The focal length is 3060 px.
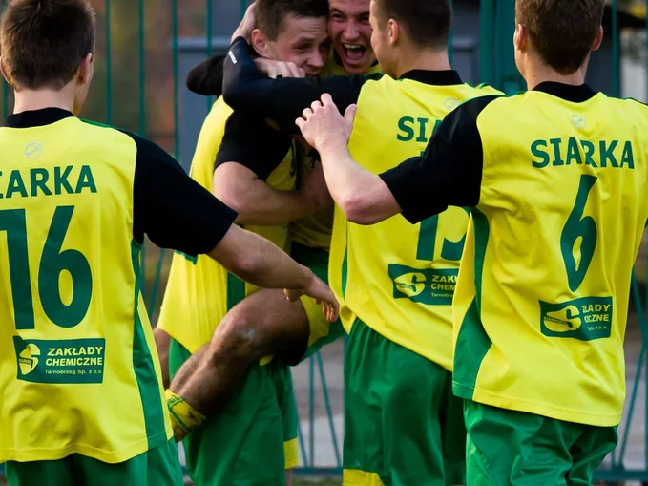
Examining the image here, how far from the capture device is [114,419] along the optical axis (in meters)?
6.83

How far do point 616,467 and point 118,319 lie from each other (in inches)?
292

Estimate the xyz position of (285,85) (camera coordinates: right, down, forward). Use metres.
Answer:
(-0.10, -0.41, 7.93)

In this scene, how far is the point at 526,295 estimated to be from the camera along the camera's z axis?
717 centimetres

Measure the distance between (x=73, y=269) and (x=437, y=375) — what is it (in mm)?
1717

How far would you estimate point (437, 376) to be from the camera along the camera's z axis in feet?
26.7

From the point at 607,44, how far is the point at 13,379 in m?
25.4

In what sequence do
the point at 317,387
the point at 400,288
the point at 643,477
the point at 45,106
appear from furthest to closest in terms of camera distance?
the point at 317,387 → the point at 643,477 → the point at 400,288 → the point at 45,106

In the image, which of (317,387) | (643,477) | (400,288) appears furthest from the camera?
(317,387)

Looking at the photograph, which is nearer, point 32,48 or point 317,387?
point 32,48

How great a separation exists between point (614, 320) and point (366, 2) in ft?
5.35

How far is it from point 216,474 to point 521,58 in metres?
1.93

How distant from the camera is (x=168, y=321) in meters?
9.10

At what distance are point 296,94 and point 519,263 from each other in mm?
996

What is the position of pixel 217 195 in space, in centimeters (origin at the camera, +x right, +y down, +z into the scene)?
(-29, -13, 828)

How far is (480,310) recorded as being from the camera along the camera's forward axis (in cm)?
732

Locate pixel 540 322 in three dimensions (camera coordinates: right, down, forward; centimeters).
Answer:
(51, 19, 720)

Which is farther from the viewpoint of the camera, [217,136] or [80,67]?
[217,136]

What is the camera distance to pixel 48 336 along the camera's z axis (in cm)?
674

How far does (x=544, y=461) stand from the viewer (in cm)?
713

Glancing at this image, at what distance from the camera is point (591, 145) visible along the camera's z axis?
711 centimetres

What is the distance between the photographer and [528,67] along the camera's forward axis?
7.37 m

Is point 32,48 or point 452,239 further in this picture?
point 452,239
